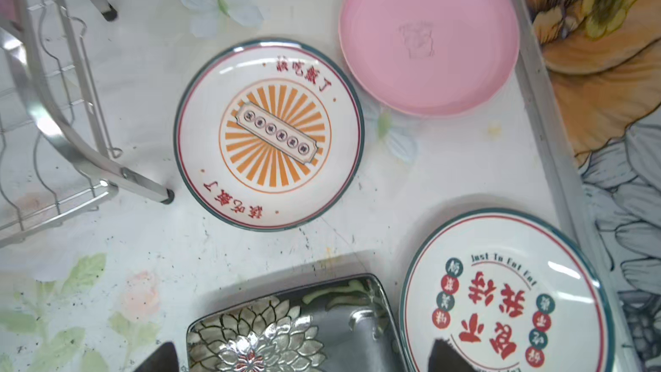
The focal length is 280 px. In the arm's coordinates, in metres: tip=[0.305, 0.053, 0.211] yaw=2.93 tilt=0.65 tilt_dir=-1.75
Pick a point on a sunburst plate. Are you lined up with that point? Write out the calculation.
Sunburst plate: at (269, 133)
Where the gripper would land if it went straight down: (304, 286)
Error right in the image ≈ -0.038 m
Error up in the image ≈ 0.150 m
Image right, in the arm's axes = (cos(yaw), sin(yaw)) = (cos(2.93), sin(2.93)) = (-0.978, 0.210)
Image up, in the arm's axes = (-sin(yaw), cos(yaw)) = (-0.210, -0.978)
Move = error right · image right + error up · image up = -0.038 · (-0.978, 0.210) + 0.150 · (-0.210, -0.978) = (0.006, -0.155) m
Goal = tip + move = (0.305, 0.053) + (0.006, -0.155) = (0.311, -0.102) m
Distance to move = √(0.006² + (-0.155)²) = 0.155 m
Lined up (within 0.02 m)? 0.155 ≥ 0.02, so no
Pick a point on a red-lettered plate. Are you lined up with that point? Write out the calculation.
Red-lettered plate: at (507, 305)
Where the gripper would land if it went straight down: (304, 286)
Error right in the image ≈ 0.206 m
Error up in the image ≈ -0.019 m
Image right, in the arm's axes = (cos(yaw), sin(yaw)) = (cos(2.93), sin(2.93)) = (-0.978, 0.210)
Image up, in the arm's axes = (-sin(yaw), cos(yaw)) = (-0.210, -0.978)
Move = error right · image right + error up · image up = 0.206 · (-0.978, 0.210) + (-0.019) · (-0.210, -0.978) = (-0.197, 0.062) m
Goal = tip + move = (0.305, 0.053) + (-0.197, 0.062) = (0.108, 0.115) m
Distance to move = √((-0.197)² + 0.062²) = 0.207 m
Lined up (within 0.02 m)? 0.207 ≥ 0.02, so no
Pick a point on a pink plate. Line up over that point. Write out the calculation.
Pink plate: at (429, 29)
Where the gripper would land if it went straight down: (304, 286)
Error right in the image ≈ 0.149 m
Error up in the image ≈ 0.270 m
Image right, in the arm's axes = (cos(yaw), sin(yaw)) = (cos(2.93), sin(2.93)) = (-0.978, 0.210)
Image up, in the arm's axes = (-sin(yaw), cos(yaw)) = (-0.210, -0.978)
Move = error right · image right + error up · image up = 0.149 · (-0.978, 0.210) + 0.270 · (-0.210, -0.978) = (-0.202, -0.233) m
Goal = tip + move = (0.305, 0.053) + (-0.202, -0.233) = (0.103, -0.180) m
Distance to move = √((-0.202)² + (-0.233)²) = 0.308 m
Lined up before moving (within 0.02 m)? 0.308 ≥ 0.02, so no
